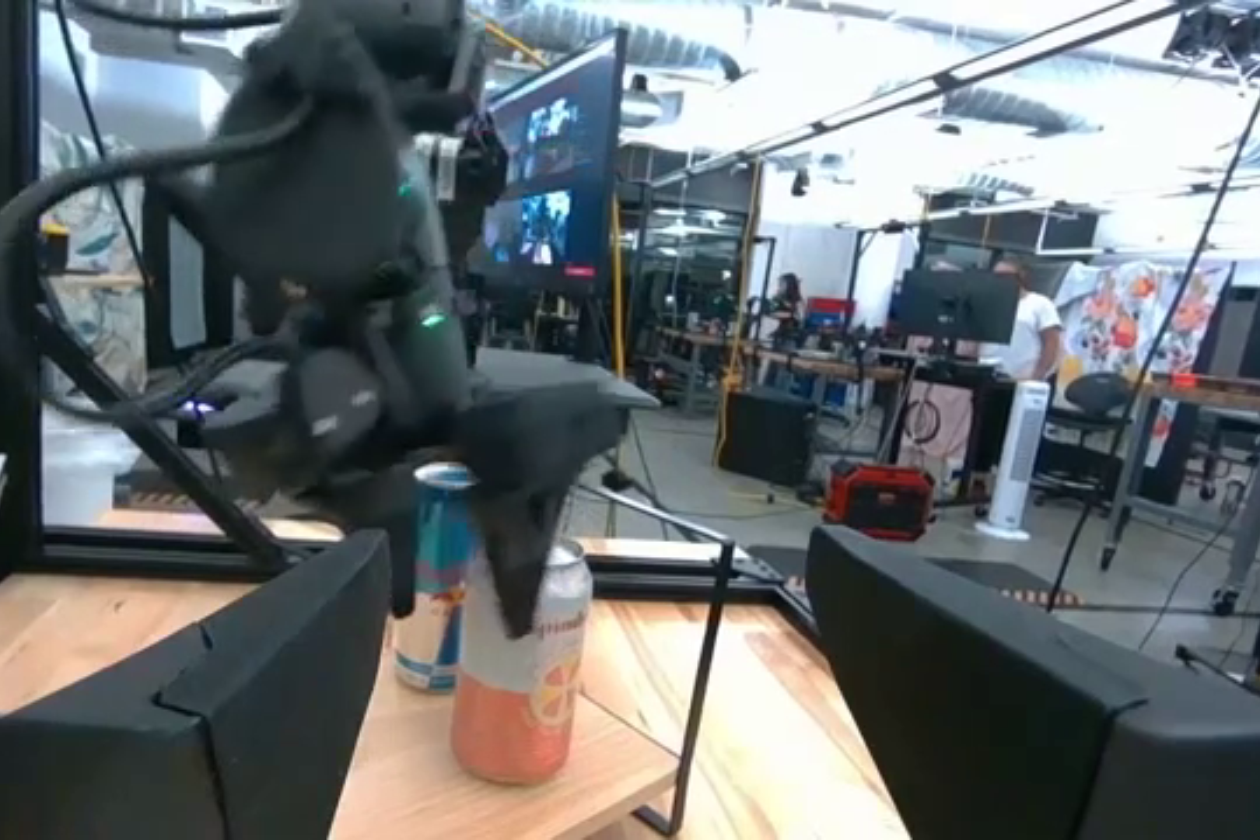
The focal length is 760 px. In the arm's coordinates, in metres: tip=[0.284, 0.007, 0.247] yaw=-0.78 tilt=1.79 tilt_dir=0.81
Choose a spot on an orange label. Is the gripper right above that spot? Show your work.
Orange label: pixel (519, 666)
Where the gripper would land: below the image
Error right in the image ≈ -0.001 m
Error up in the image ≈ 0.257 m
Image right, in the arm's axes = (cos(yaw), sin(yaw)) = (cos(-0.78), sin(-0.78)) = (0.711, -0.703)
Image up, in the arm's axes = (-sin(yaw), cos(yaw)) = (0.703, 0.711)
Move = error right × image right + error up × image up = -0.001 × (0.711, -0.703) + 0.257 × (0.703, 0.711) = (0.180, 0.183) m
New position = tip + move = (0.284, 0.007) + (0.180, 0.183) = (0.464, 0.190) m
Length of the move = √(0.180² + 0.183²) = 0.257 m
Lined up (within 0.02 m)? 0.257 ≥ 0.02, so no
